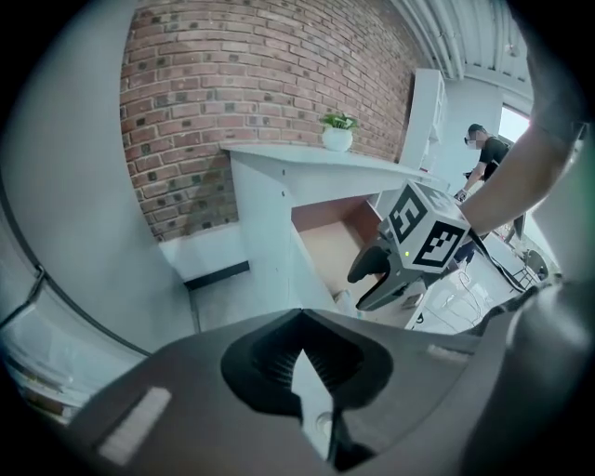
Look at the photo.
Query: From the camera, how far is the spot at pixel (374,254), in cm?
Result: Roughly 22.9 cm from the viewpoint.
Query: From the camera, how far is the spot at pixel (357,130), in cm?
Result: Roughly 81.0 cm from the viewpoint.
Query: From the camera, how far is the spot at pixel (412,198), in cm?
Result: Roughly 12.4 cm from the viewpoint.
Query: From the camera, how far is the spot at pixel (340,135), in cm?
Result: Roughly 21.7 cm from the viewpoint.
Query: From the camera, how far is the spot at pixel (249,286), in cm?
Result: Roughly 80.3 cm from the viewpoint.
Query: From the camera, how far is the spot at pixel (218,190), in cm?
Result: Roughly 58.8 cm from the viewpoint.
